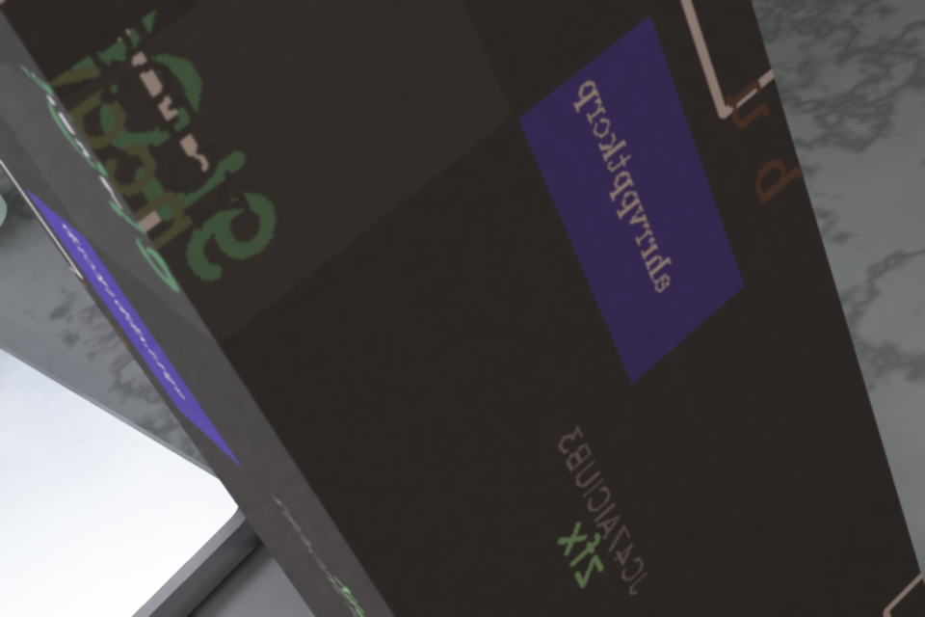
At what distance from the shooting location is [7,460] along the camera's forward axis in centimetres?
41.0

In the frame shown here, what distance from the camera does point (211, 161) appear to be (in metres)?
0.150

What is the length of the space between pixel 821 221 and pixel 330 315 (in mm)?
238

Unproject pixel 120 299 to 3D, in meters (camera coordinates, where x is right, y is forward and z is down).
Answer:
(-0.043, 0.197, -0.001)

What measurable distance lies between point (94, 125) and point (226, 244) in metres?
0.019

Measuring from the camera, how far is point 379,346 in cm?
17.0

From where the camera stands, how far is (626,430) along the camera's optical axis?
0.648 feet

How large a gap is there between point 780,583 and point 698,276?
0.192ft

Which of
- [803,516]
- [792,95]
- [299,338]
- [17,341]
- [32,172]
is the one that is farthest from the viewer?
[17,341]

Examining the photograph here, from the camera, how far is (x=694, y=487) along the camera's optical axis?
8.24 inches

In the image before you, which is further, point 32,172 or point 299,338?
point 32,172

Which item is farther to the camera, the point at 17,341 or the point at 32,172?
the point at 17,341

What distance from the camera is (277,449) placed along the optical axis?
17.3cm

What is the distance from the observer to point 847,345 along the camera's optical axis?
0.218m

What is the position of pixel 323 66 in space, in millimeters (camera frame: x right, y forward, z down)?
(-14, 153, -24)

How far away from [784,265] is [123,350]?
11.19 inches

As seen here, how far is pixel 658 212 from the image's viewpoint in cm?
18.7

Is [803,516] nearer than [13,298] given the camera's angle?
Yes

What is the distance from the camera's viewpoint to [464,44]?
162 mm

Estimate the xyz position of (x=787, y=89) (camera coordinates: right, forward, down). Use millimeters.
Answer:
(89, 424, -60)

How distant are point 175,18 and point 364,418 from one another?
51 mm

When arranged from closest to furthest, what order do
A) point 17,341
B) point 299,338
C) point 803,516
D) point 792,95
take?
point 299,338 < point 803,516 < point 792,95 < point 17,341

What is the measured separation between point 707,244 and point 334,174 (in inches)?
2.23
